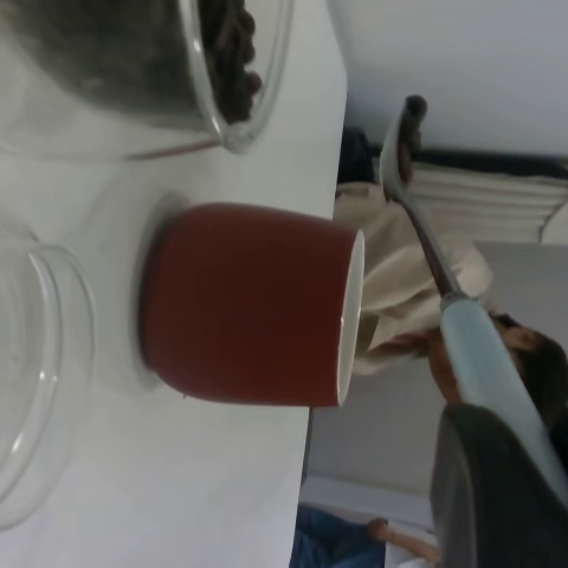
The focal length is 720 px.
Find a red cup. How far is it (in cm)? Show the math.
Position in the image: (251, 307)
Endpoints: (239, 402), (261, 207)
Apparent size = √((261 − 239)² + (402 − 207)²) = 196 px
Physical size ≈ 8.5 cm
Distance = focal length × physical size / apparent size = 720 × 8.5 / 196 = 31.2 cm
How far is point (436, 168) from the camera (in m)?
1.308
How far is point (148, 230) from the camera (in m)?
0.310
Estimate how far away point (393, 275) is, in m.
1.084
